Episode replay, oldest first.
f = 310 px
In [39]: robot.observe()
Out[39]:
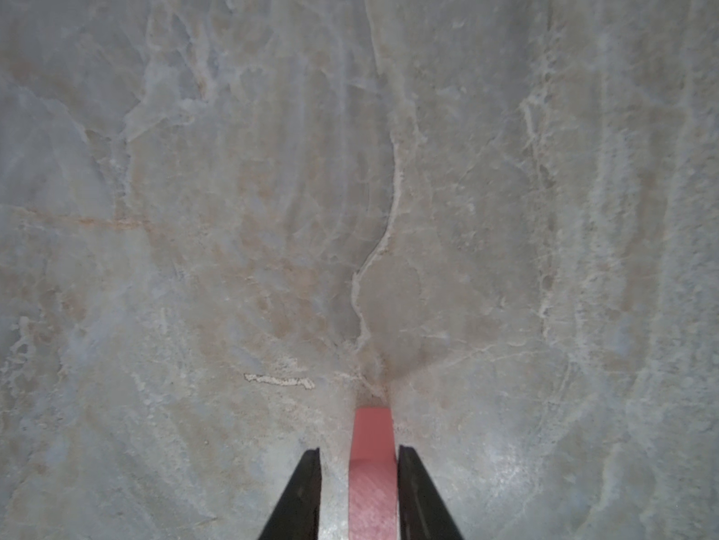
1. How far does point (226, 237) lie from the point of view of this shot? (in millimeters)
116 millimetres
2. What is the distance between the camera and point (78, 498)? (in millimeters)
126 millimetres
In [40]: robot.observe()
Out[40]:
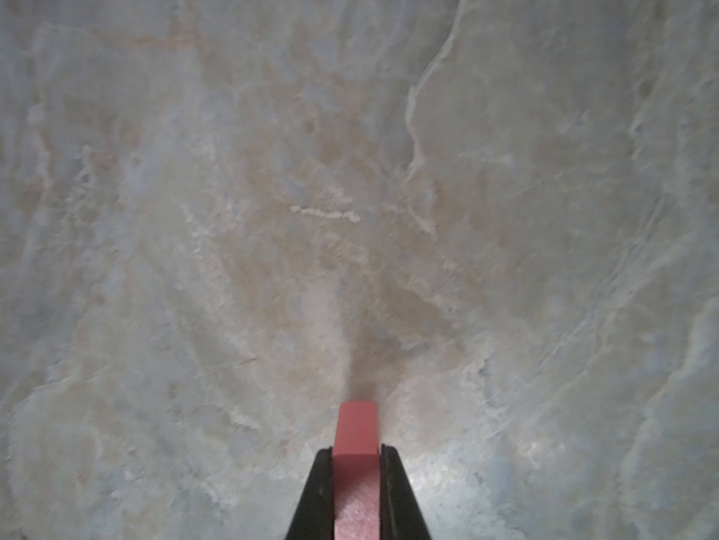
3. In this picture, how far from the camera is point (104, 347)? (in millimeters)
142 millimetres
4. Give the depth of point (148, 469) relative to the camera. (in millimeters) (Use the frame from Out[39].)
123 millimetres
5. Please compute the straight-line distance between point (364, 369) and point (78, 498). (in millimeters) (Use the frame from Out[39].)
137 millimetres
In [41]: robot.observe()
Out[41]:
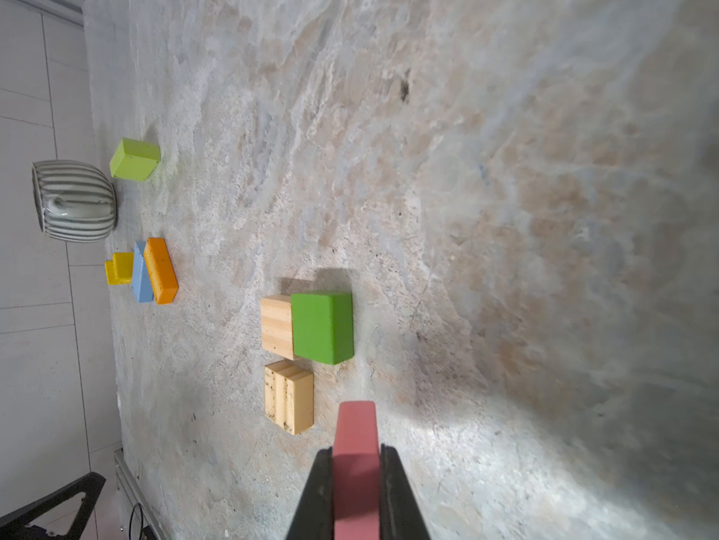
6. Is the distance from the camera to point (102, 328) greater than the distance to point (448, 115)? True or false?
true
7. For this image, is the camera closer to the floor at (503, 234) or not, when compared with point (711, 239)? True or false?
false
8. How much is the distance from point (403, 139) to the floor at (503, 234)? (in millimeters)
54 millimetres
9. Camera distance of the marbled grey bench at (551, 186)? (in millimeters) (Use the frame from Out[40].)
104 millimetres
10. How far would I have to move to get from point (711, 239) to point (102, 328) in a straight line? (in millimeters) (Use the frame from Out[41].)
763 millimetres
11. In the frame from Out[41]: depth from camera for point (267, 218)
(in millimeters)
194 millimetres
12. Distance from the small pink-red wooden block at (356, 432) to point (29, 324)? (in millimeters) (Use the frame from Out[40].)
172 millimetres
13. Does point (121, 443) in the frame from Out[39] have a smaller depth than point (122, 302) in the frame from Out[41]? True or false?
true
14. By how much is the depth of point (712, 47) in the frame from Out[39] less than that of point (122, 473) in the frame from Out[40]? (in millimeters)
44 millimetres
